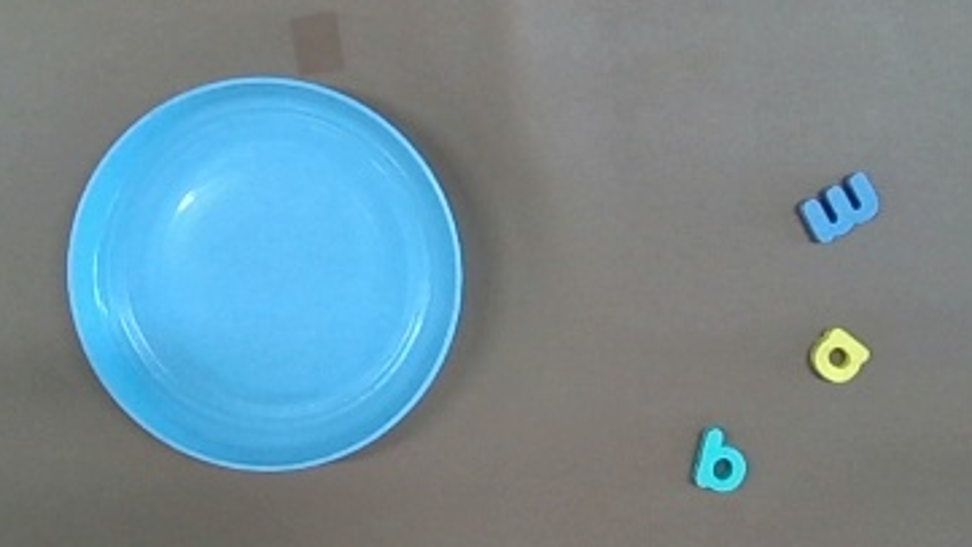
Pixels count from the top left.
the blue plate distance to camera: 21.3 inches.
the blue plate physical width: 7.8 inches.
